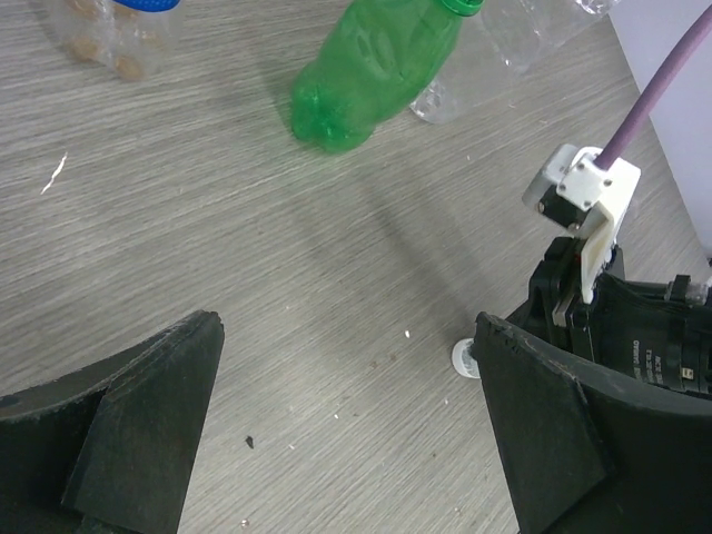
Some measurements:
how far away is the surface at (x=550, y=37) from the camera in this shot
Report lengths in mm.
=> Depth: 271 mm.
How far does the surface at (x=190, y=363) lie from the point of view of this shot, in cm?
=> About 12.2 cm from the camera.
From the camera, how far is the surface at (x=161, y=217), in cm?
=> 25.1 cm, roughly.
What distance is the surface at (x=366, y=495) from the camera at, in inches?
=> It's about 11.3 in away.
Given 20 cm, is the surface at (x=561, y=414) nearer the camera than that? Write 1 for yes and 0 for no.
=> 1
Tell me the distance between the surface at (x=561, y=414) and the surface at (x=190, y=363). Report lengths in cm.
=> I get 9.4 cm.
